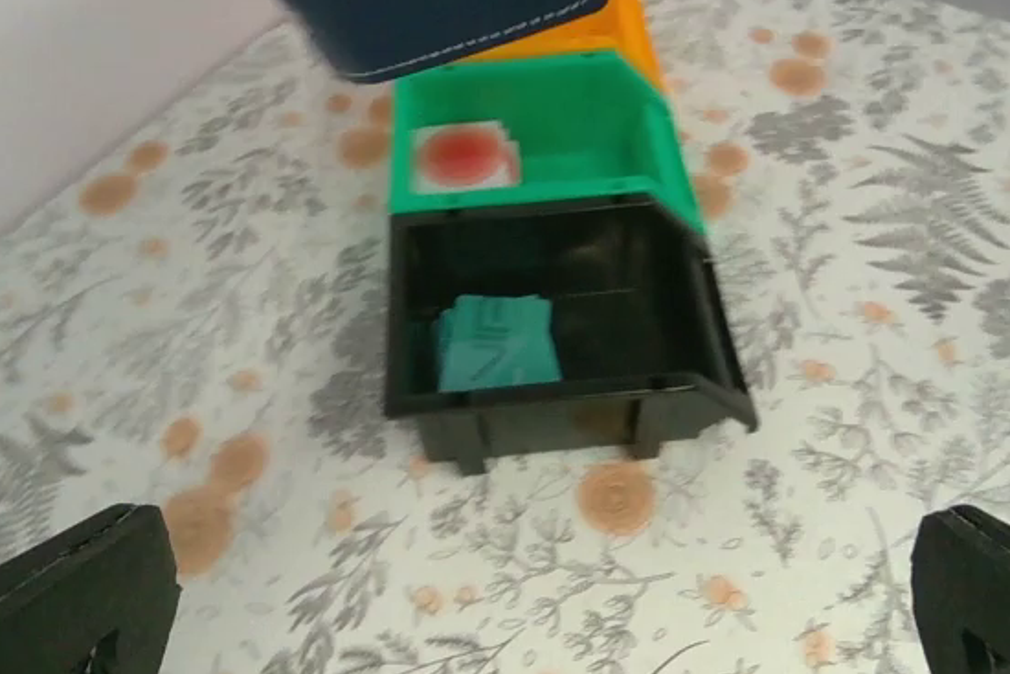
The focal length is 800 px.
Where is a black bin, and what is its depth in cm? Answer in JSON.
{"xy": [599, 254], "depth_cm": 46.1}
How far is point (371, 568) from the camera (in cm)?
39.2
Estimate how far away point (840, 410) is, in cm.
43.3
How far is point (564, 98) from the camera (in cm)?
51.7
